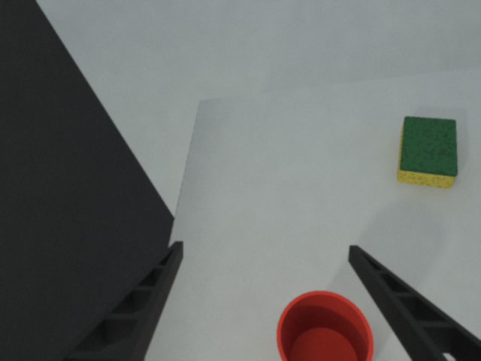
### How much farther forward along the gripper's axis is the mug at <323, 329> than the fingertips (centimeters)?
16.0 centimeters or so.

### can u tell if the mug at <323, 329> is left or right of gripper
Right.

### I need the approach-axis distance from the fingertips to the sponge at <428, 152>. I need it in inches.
About 10.7 inches along the axis.

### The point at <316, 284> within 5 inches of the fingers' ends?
No.

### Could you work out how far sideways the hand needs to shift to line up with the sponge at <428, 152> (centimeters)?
Should be 20.7 centimeters to the right.

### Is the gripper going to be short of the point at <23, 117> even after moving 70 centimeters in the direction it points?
No.

